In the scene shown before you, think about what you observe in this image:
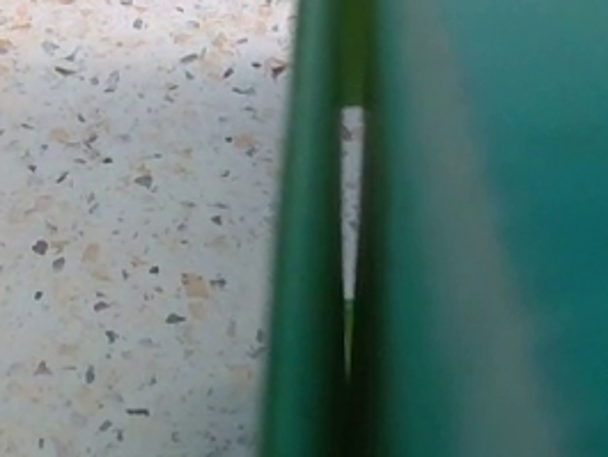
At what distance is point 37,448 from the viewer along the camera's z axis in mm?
129

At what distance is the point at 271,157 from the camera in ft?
0.50

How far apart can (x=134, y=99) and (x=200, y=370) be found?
0.177 feet

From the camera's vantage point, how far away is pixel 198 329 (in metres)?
0.14

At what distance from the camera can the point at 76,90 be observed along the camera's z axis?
6.40 inches

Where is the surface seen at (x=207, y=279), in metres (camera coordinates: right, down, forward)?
(-0.015, 0.008, 0.141)

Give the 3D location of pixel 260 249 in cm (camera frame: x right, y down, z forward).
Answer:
(-0.7, 0.3, 14.4)

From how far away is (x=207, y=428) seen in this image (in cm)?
12.9

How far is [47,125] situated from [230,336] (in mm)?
53

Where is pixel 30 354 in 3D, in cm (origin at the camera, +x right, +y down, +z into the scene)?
(-4.1, 1.9, 13.6)

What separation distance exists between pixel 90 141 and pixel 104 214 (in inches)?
0.62

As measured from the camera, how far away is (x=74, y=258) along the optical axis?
0.474 ft

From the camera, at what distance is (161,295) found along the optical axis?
14.0 cm

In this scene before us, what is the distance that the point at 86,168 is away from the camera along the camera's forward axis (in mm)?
153

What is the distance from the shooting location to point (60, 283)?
5.59 inches
